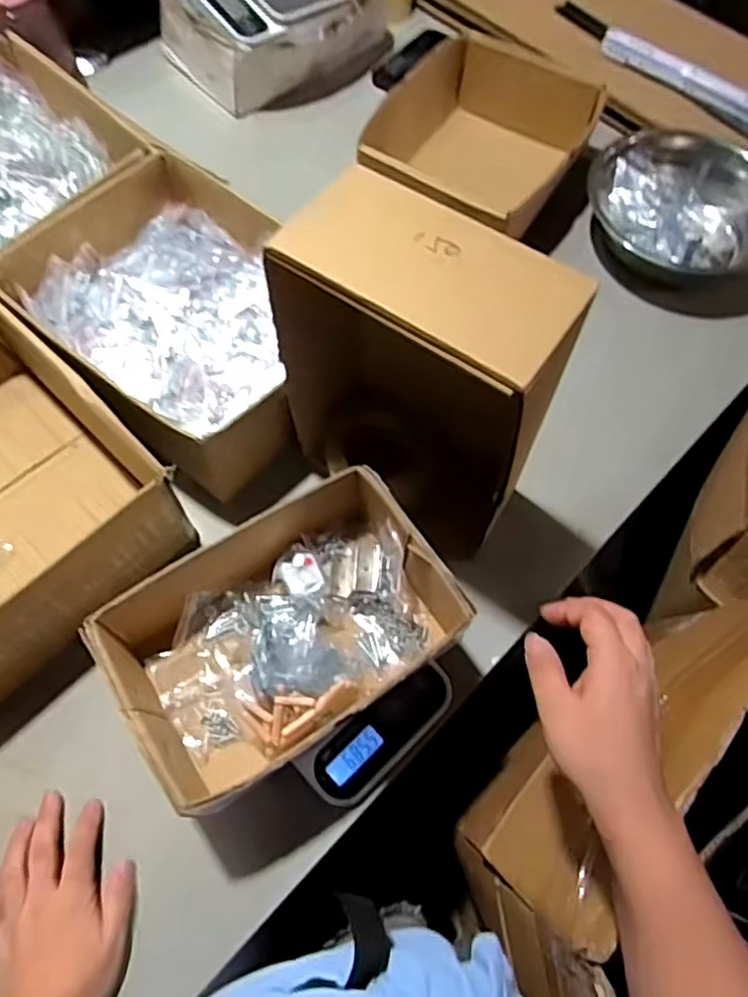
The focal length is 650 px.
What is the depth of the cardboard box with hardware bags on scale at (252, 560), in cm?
52.9
